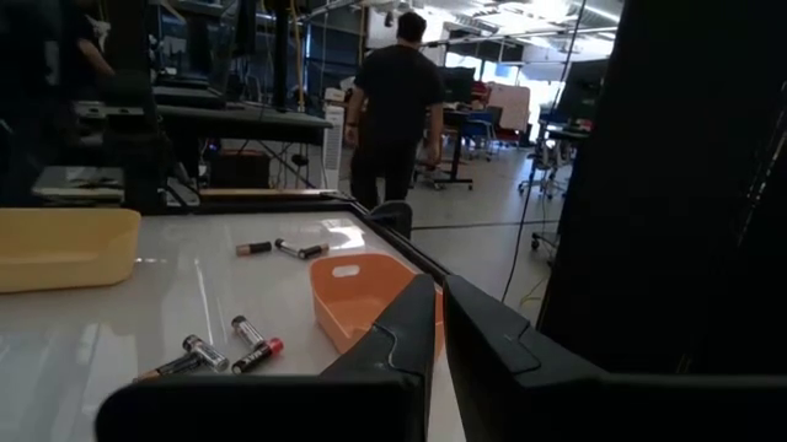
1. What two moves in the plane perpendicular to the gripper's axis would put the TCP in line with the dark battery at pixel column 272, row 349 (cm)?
12.1 cm left, 17.2 cm down
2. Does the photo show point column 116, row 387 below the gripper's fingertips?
yes
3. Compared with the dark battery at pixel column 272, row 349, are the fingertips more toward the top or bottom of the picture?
top
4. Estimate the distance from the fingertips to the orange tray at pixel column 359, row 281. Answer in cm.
35.5 cm
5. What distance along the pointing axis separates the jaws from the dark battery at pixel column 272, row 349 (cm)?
19.6 cm
